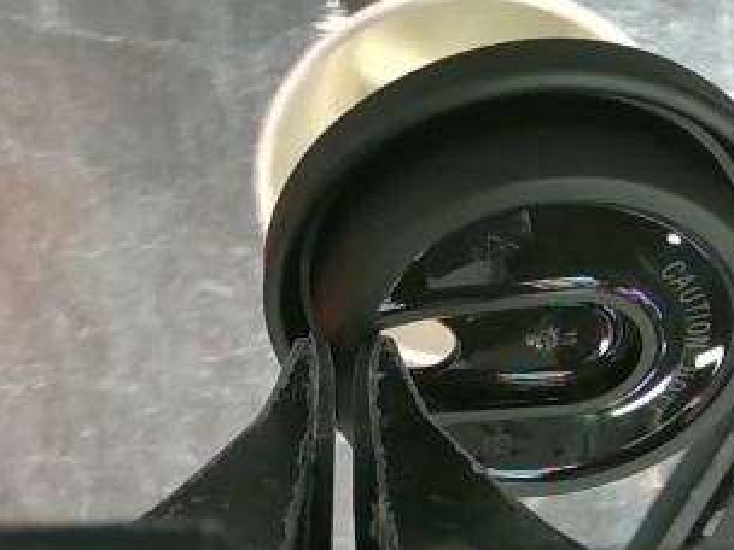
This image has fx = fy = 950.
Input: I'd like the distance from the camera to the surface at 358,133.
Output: Estimated at 0.137 metres.
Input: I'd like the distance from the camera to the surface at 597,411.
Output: Estimated at 0.160 metres.
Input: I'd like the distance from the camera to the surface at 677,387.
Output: Estimated at 0.156 metres.
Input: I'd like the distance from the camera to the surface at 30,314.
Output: Estimated at 0.335 metres.
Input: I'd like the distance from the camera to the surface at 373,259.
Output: Estimated at 0.135 metres.
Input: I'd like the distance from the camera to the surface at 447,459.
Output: Estimated at 0.095 metres.
